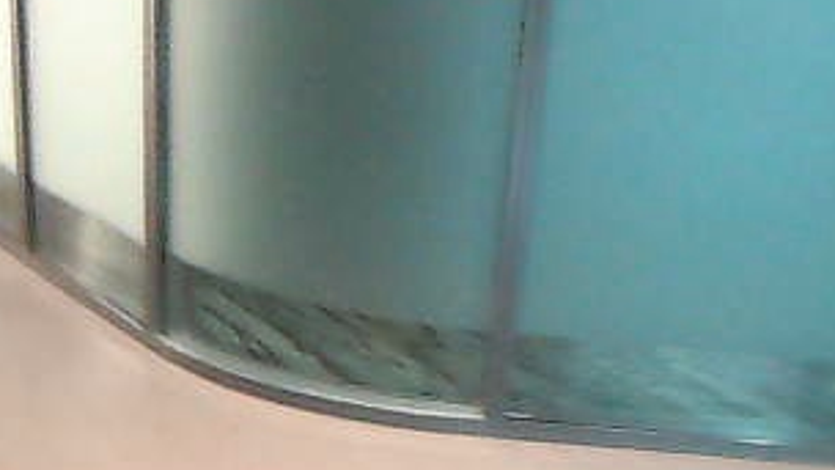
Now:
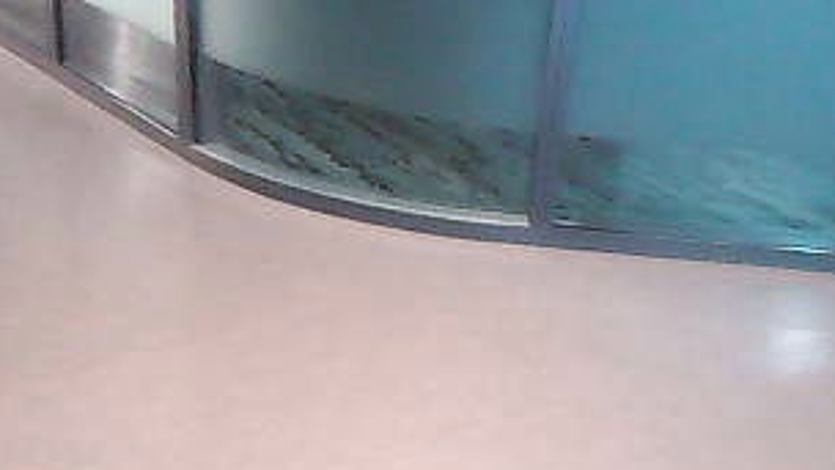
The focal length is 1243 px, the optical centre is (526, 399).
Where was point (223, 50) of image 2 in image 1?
[190, 251]
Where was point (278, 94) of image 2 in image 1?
[242, 287]
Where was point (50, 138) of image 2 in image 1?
[19, 326]
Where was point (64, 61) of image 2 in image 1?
[35, 248]
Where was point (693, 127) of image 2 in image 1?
[639, 322]
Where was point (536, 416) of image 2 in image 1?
out of view
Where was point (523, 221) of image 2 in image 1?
[478, 413]
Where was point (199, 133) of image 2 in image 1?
[164, 323]
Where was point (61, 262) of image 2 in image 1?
[26, 462]
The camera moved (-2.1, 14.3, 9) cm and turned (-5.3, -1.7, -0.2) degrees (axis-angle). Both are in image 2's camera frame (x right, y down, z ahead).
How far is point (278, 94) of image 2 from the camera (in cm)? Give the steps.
In image 1: (242, 287)
Lens distortion: small
Without the rotation = (242, 287) rotated by (5.3, 1.7, 0.2) degrees = (278, 170)
Shift in y = 170 - 94 = 76 px
Pixels from centre = 170 - 399 = -229 px
Depth = (focal length * move down - pixels from centre * move ahead) / shift = (1243 * 14.3 - (-229) * 9) / 76 = (17774.9 - (-2061)) / 76 = 19835.9 / 76 = 261.0 cm
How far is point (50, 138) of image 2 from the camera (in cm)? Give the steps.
In image 1: (19, 326)
Lens distortion: small
Without the rotation = (19, 326) rotated by (5.3, 1.7, 0.2) degrees = (57, 209)
Shift in y = 209 - 138 = 71 px
Pixels from centre = 209 - 399 = -190 px
Depth = (focal length * move down - pixels from centre * move ahead) / shift = (1243 * 14.3 - (-190) * 9) / 71 = (17774.9 - (-1710)) / 71 = 19484.9 / 71 = 274.4 cm
